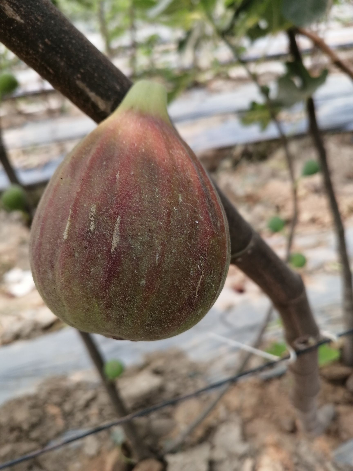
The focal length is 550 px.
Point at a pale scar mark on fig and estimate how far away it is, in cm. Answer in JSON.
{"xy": [200, 277], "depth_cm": 14.7}
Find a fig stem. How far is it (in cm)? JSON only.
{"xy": [146, 100], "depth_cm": 15.7}
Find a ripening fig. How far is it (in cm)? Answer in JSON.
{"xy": [132, 228], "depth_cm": 14.1}
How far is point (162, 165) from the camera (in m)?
0.149
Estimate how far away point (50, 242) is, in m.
0.146
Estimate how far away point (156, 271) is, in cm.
14.2
